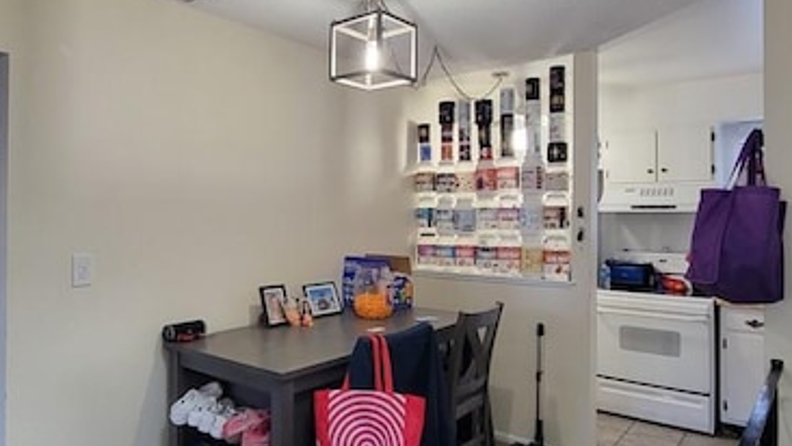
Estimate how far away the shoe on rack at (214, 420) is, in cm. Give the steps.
Opposite edges: (189, 412), (235, 412)
Actual size ≈ 18.6 cm
Apparent size = 235 - 189 = 46 px
Focal length ≈ 560 px
Distance from the camera = focal length * actual size / apparent size = 560 * 18.6 / 46 = 226.4 cm
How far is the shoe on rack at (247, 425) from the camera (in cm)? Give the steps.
Opposite edges: (221, 433), (268, 415)
Actual size ≈ 19.3 cm
Apparent size = sqrt((268 - 221)^2 + (433 - 415)^2) = 50 px
Distance from the camera = focal length * actual size / apparent size = 560 * 19.3 / 50 = 216.2 cm
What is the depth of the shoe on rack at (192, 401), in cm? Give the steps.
Opposite edges: (168, 418), (223, 389)
Actual size ≈ 25.6 cm
Apparent size = sqrt((223 - 168)^2 + (418 - 389)^2) = 62 px
Distance from the camera = focal length * actual size / apparent size = 560 * 25.6 / 62 = 231.2 cm
